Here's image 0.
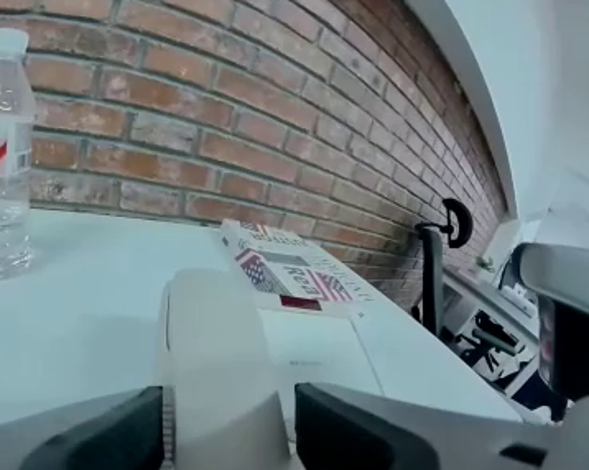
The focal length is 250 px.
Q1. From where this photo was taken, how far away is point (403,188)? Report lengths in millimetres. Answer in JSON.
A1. {"result_mm": 875}

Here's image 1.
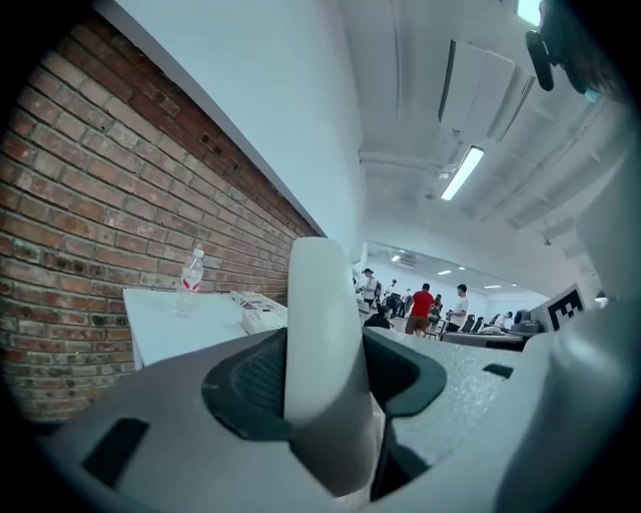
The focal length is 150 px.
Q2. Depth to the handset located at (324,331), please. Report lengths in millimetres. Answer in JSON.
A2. {"result_mm": 86}

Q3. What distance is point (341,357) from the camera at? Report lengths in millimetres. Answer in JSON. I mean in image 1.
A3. {"result_mm": 78}

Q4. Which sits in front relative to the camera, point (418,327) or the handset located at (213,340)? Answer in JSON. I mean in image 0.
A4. {"result": "handset located at (213,340)"}

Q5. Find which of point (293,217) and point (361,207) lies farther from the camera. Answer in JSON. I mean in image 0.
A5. {"result": "point (361,207)"}

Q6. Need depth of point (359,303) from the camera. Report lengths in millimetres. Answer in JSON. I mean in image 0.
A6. {"result_mm": 356}

